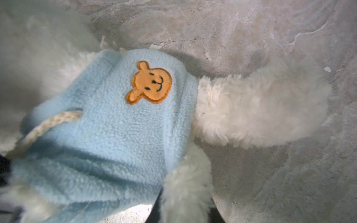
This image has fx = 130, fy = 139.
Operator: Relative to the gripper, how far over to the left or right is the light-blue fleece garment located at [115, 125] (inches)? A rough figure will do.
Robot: Left 2 in.
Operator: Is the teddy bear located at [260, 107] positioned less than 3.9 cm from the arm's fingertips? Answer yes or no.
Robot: No.
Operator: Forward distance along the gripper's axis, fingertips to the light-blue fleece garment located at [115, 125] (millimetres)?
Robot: 11 mm.
